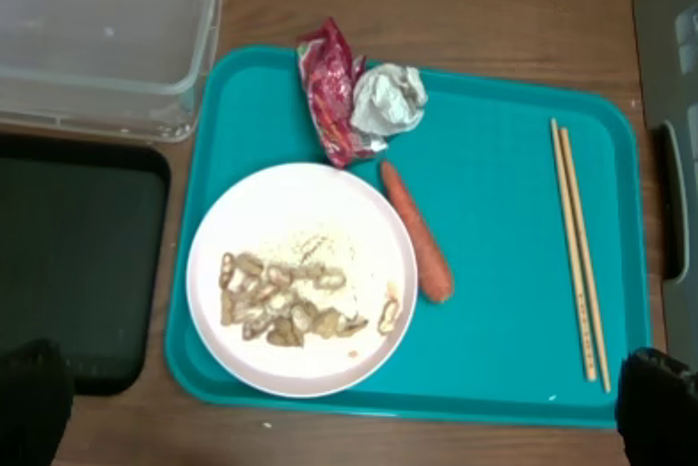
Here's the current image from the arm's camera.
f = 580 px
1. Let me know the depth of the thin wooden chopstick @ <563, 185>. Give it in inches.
~22 in
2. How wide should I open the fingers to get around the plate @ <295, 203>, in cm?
~19 cm
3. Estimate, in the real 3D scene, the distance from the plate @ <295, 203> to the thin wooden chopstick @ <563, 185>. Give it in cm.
~26 cm
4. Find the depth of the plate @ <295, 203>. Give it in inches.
~19 in
